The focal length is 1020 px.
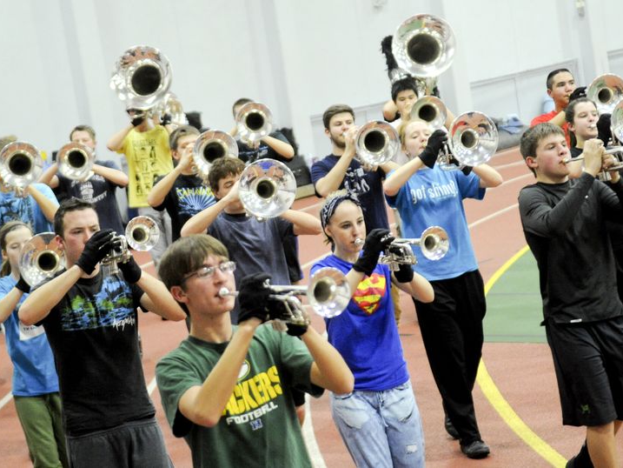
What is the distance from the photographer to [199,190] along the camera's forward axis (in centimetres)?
768

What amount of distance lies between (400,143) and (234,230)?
1.41 metres

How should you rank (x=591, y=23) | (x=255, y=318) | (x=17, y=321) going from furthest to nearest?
(x=591, y=23), (x=17, y=321), (x=255, y=318)

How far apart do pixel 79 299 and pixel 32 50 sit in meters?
14.9

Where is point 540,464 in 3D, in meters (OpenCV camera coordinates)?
(1.43, 1.43, 6.35)

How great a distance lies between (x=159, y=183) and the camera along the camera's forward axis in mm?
7485

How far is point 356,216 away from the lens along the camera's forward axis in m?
5.18

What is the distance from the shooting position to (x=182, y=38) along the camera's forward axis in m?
20.9

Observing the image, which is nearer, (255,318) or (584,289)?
(255,318)

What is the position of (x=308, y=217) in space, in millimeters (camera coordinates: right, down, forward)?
(-16, -106, 6356)

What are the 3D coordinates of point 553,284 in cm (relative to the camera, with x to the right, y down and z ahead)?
(133, 28, 561)

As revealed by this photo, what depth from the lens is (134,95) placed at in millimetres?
7095

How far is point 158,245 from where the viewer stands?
1012cm

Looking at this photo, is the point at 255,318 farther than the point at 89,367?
No

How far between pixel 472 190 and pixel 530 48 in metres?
20.8

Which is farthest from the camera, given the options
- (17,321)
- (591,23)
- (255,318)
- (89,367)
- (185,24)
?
(591,23)

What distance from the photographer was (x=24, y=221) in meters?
8.62

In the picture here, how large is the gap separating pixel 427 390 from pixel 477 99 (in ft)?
59.9

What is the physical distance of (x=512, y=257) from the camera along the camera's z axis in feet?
41.6

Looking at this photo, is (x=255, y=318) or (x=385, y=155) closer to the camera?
(x=255, y=318)

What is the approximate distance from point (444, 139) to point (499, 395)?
2455mm

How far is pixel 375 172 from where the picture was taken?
7.54 metres

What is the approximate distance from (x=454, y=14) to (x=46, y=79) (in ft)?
34.5
